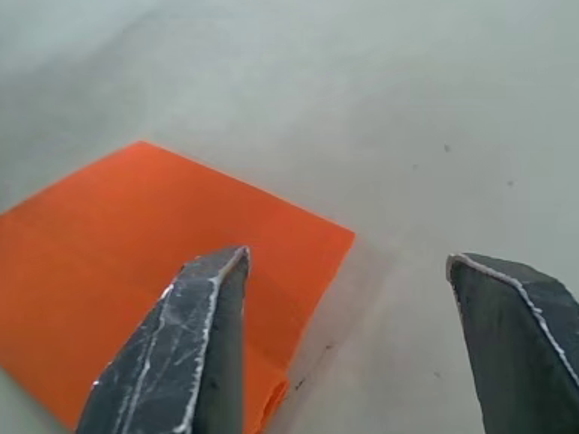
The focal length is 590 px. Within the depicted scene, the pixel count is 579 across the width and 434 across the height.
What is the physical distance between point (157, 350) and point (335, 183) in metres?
0.116

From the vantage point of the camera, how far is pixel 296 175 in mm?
181

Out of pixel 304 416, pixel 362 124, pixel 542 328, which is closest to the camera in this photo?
pixel 542 328

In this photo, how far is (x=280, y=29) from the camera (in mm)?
225

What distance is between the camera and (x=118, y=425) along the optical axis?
6.1 centimetres

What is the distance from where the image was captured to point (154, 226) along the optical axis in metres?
0.156

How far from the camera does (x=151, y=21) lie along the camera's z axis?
23.4 cm

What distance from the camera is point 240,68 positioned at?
0.212 meters

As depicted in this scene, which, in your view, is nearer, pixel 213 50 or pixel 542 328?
pixel 542 328

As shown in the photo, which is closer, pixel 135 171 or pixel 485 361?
pixel 485 361

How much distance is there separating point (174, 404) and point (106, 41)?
0.198 m

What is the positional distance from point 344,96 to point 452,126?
3.9cm

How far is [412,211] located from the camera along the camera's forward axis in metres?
0.168

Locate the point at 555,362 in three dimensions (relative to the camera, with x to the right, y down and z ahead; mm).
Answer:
(31, 17, 66)

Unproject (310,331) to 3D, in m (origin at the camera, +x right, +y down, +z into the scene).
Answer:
(0.005, 0.028, 0.146)

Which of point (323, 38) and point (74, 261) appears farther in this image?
point (323, 38)

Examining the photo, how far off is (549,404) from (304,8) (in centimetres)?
19.7

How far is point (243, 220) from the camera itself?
152 millimetres

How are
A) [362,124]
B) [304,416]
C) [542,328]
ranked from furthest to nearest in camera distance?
[362,124]
[304,416]
[542,328]

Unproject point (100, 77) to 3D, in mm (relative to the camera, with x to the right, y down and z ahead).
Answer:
(-70, -52, 217)

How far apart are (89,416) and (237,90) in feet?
0.510

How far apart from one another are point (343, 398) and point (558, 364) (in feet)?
0.240

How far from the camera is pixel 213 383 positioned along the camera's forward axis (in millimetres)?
69
